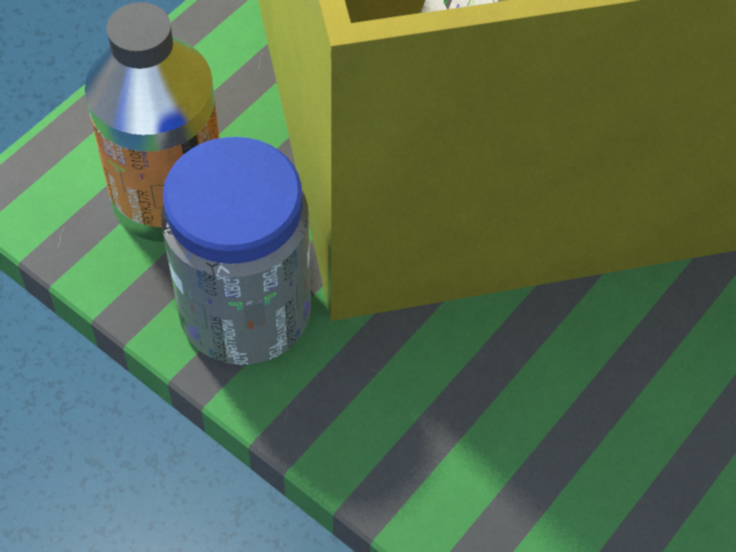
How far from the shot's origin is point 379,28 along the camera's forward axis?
55.4cm

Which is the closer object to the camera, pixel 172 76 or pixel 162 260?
pixel 172 76

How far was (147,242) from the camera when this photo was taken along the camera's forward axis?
0.76m

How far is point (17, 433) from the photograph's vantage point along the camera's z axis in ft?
4.95

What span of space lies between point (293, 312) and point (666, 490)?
0.673ft

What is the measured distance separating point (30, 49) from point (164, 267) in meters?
1.12

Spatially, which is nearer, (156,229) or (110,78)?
(110,78)

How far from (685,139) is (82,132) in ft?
1.12

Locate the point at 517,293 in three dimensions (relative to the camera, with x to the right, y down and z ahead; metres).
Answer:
(0.080, 0.009, 0.748)

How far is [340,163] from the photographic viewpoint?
0.62 meters

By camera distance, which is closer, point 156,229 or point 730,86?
point 730,86

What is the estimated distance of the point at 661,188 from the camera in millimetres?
693

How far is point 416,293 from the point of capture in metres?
0.73

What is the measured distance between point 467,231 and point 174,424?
2.912ft

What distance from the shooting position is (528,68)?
1.927 feet

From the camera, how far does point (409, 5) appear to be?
2.783 feet

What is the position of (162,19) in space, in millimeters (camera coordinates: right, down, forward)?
(-97, -121, 660)
